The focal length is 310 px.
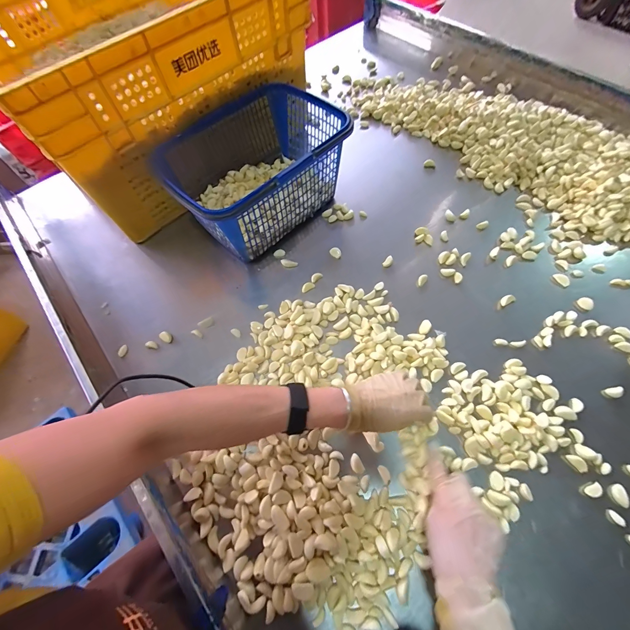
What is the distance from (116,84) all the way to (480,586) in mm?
781

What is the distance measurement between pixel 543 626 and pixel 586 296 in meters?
0.498

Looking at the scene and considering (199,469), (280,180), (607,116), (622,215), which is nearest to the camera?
(199,469)

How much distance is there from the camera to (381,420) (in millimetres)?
398

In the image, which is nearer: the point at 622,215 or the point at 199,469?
the point at 199,469

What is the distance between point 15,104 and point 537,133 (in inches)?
37.09

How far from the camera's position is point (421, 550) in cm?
39.3

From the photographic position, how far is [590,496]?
41.1cm

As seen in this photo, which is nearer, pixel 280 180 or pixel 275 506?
pixel 275 506

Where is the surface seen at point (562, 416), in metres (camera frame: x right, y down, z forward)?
(0.369, 0.151, 0.454)

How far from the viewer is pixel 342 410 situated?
395 mm

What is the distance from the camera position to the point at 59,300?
1.927 ft

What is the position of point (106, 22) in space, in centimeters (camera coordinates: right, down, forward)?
(-46.4, -65.1, 67.9)

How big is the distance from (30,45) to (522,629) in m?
1.303

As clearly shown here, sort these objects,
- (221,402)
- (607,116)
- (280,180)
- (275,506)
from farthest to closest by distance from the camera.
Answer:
(607,116) > (280,180) > (275,506) > (221,402)

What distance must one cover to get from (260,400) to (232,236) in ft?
0.988

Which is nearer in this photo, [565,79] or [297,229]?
[297,229]

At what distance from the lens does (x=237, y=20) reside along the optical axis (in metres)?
0.520

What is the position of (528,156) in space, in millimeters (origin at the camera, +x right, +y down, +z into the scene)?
(465, -345, 664)

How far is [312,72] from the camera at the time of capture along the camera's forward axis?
0.898 metres

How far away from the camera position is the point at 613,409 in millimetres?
466

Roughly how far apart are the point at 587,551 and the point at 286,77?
3.167 ft

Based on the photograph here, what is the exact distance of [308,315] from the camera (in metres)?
0.544
